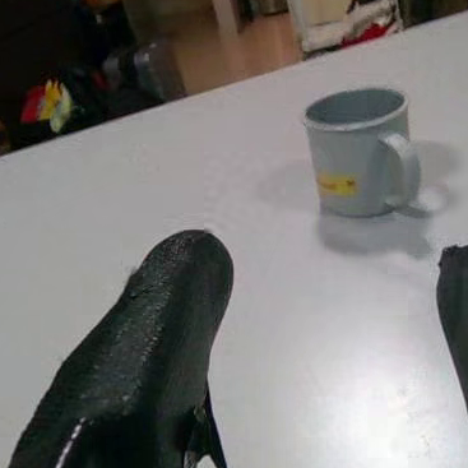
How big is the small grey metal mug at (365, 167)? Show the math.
Actual size ≈ 10.5 cm
Edge pixels: (351, 89), (375, 215)
Apparent size = √((375 - 351)² + (215 - 89)²) = 128 px
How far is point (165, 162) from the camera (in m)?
0.571
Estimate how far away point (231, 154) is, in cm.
55.3
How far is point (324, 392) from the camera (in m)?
0.278
